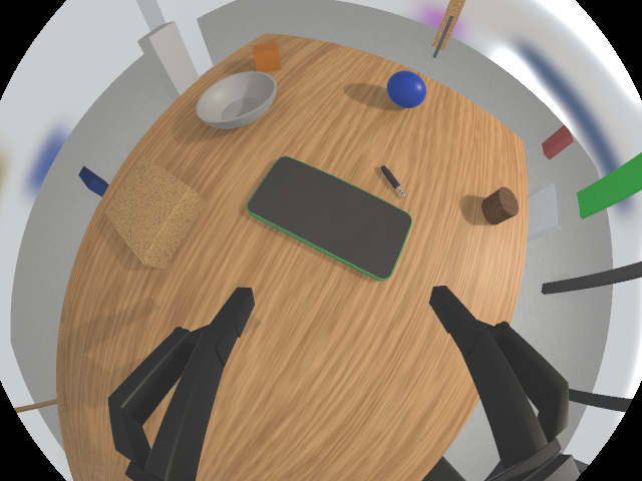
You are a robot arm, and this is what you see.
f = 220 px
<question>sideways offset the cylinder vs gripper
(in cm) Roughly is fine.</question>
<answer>19 to the right</answer>
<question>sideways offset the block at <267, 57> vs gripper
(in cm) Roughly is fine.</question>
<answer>10 to the left</answer>
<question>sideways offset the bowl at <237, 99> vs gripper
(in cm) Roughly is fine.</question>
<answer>14 to the left</answer>
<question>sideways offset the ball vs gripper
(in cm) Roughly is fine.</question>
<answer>9 to the right</answer>
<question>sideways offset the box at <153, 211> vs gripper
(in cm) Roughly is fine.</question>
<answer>18 to the left</answer>
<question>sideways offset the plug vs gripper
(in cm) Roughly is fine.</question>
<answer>6 to the right</answer>
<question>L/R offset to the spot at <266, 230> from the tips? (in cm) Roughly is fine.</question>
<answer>7 to the left</answer>
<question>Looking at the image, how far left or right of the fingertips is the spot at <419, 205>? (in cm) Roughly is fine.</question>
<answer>9 to the right</answer>
